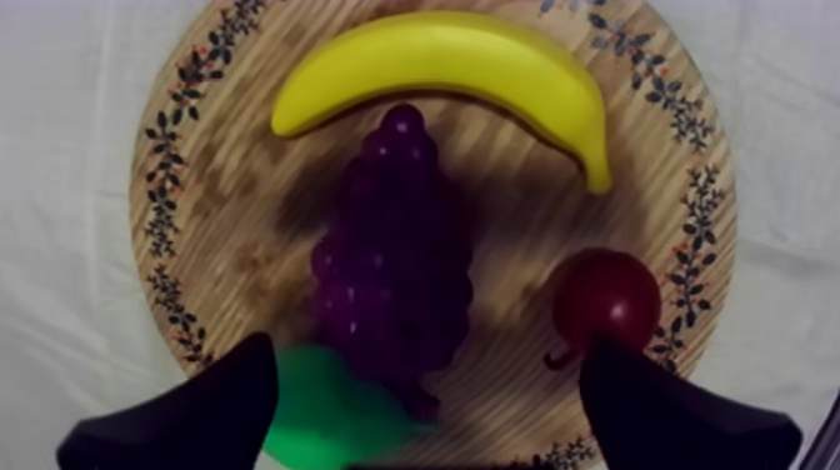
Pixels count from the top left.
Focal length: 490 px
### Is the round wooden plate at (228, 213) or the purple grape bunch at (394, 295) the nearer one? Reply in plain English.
It's the purple grape bunch.

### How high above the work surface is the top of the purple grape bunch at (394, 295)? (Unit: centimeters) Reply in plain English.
Its top is 5.7 centimeters up.

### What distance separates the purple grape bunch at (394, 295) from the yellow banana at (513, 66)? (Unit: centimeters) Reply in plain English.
About 10.1 centimeters apart.

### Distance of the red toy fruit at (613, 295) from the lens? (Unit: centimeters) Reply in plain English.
It's about 18.9 centimeters away.

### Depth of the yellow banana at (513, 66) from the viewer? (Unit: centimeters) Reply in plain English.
The yellow banana at (513, 66) sits about 17.8 centimeters away.

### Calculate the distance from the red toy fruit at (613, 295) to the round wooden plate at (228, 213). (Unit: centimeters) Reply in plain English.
About 19.5 centimeters apart.

